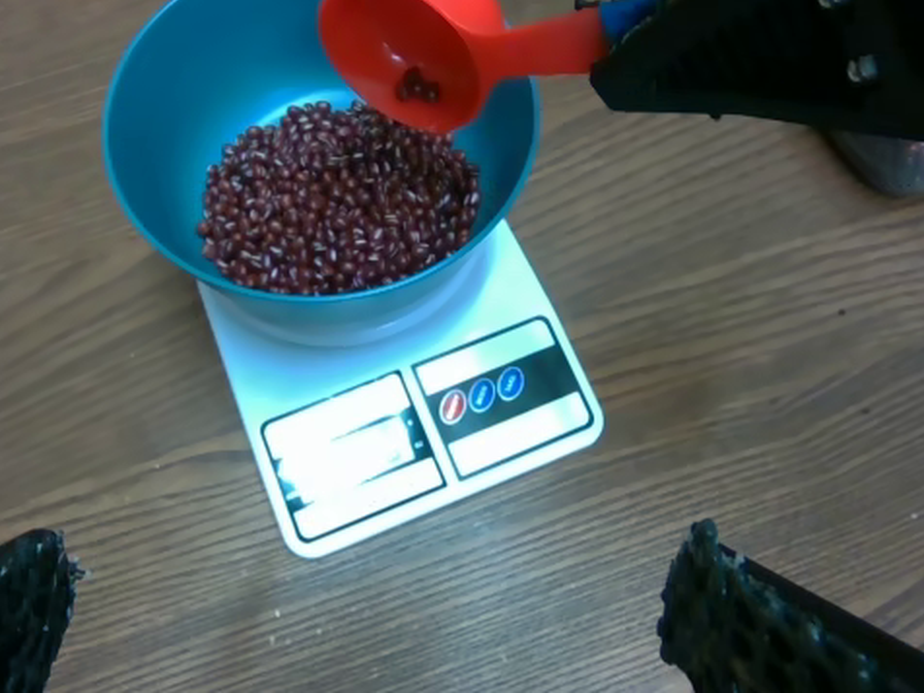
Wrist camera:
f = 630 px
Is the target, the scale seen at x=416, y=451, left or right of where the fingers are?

Right.

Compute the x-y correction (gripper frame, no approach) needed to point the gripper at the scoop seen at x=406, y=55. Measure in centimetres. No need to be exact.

1cm right, 7cm up.

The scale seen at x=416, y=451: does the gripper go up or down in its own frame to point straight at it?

Down.

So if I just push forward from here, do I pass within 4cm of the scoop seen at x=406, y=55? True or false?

False.

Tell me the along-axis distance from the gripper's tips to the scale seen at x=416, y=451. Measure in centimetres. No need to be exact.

About 16cm.

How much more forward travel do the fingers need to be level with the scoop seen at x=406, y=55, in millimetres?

About 174mm.

